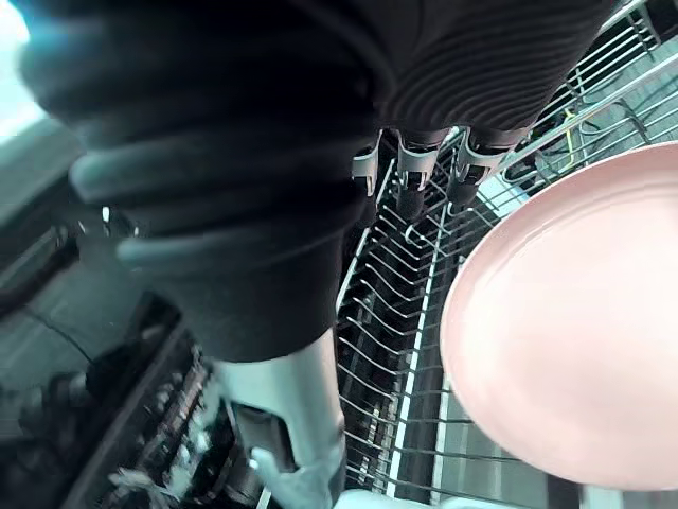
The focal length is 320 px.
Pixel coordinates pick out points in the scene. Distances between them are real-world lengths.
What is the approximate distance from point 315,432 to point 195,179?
0.066 metres

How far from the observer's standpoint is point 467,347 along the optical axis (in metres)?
0.243

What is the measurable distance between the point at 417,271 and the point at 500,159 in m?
0.343

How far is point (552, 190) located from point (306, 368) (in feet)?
0.803

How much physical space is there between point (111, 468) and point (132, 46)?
9.99 inches

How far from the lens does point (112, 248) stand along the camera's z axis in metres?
0.240

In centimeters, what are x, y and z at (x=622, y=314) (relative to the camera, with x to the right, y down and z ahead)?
(17.5, 2.8, 19.1)

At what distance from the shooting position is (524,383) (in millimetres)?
207

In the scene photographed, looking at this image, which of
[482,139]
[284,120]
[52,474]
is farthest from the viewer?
[52,474]

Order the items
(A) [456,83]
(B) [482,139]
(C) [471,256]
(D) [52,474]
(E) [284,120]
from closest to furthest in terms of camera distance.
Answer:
(E) [284,120] → (A) [456,83] → (B) [482,139] → (D) [52,474] → (C) [471,256]

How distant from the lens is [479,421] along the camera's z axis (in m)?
0.202

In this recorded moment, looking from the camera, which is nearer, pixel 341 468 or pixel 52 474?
pixel 341 468

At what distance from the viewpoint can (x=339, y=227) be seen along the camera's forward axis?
63mm

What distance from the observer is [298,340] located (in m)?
0.067

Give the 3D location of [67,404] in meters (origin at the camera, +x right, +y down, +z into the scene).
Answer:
(-0.167, 0.087, 0.202)

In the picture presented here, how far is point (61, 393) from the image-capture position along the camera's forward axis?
7.97 inches

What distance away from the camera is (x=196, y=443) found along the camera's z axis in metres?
0.242

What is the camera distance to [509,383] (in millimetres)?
213

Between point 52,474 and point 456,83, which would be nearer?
point 456,83

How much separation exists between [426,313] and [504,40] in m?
0.386

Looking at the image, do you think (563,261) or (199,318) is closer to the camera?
(199,318)

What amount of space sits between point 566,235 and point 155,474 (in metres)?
0.335

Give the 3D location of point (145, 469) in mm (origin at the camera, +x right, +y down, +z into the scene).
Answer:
(-126, 137, 218)
